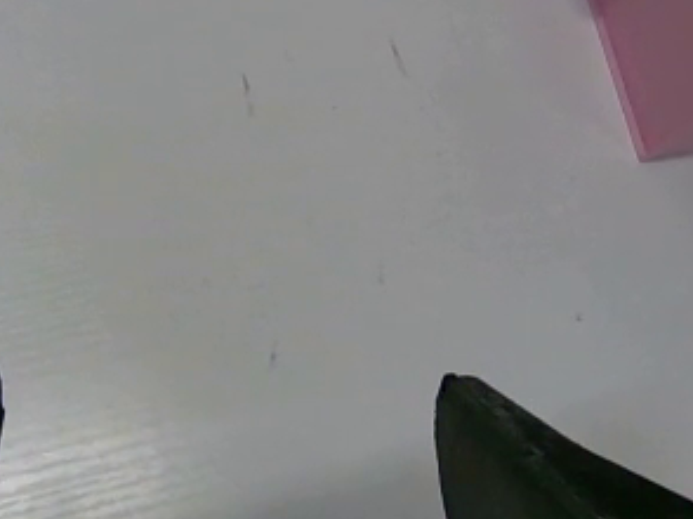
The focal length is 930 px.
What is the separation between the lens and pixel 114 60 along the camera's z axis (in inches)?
13.67

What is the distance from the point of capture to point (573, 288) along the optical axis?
0.367 meters

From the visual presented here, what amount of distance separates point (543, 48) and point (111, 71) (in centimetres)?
17.8

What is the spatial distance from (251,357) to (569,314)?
124 mm

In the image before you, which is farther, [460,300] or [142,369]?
[460,300]

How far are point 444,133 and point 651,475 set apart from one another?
0.494 ft

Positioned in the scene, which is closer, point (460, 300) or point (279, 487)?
point (279, 487)

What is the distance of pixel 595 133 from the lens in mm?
391

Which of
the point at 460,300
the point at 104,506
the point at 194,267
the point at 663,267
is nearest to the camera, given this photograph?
the point at 104,506

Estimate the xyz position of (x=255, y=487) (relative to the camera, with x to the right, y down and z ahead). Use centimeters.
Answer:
(-3.1, 7.8, 31.4)

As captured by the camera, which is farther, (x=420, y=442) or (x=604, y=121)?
(x=604, y=121)

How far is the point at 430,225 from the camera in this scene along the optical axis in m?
0.360

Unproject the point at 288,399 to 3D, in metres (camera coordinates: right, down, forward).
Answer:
(-0.021, 0.050, 0.326)

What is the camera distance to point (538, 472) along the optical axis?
101 mm

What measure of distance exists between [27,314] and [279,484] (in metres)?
0.105

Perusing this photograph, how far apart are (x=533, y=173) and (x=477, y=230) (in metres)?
0.036

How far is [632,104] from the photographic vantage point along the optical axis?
393 mm

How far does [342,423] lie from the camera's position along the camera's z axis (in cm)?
32.8

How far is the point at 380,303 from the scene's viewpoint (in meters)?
0.345

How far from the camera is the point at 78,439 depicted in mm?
303

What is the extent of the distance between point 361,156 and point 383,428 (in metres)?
0.104

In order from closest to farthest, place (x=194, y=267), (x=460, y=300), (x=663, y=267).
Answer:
1. (x=194, y=267)
2. (x=460, y=300)
3. (x=663, y=267)

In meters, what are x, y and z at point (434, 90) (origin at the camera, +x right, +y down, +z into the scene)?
(0.034, -0.067, 0.378)
